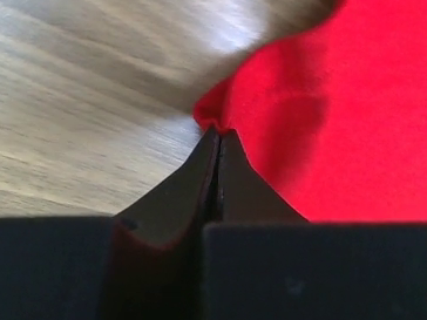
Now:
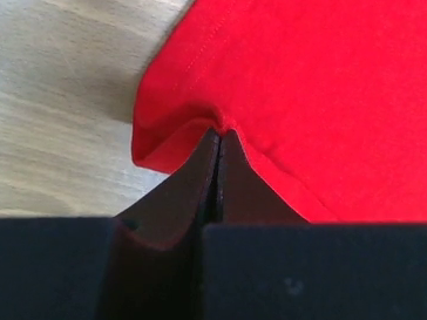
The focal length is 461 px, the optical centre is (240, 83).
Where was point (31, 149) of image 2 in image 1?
out of view
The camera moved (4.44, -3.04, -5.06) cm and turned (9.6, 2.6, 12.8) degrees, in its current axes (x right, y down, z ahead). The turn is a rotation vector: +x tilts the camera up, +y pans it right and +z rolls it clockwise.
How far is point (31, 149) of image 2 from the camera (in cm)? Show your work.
Match in image 1: out of view, so can't triangulate
Depth ~ 18.6 cm
